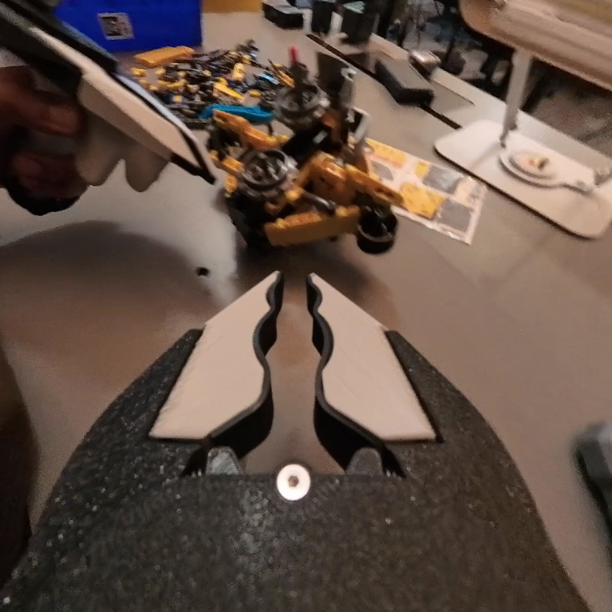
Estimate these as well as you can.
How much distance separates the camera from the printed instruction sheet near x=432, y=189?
Approximately 34.4 cm.
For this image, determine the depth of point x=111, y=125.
Approximately 15.6 cm.
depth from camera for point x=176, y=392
Approximately 7.3 cm.
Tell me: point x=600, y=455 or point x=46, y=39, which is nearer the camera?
Point x=46, y=39.
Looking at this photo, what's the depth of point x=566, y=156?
Approximately 42.8 cm.
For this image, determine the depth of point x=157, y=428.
Approximately 6.4 cm.
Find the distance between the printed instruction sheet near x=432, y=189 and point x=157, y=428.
Approximately 37.6 cm.
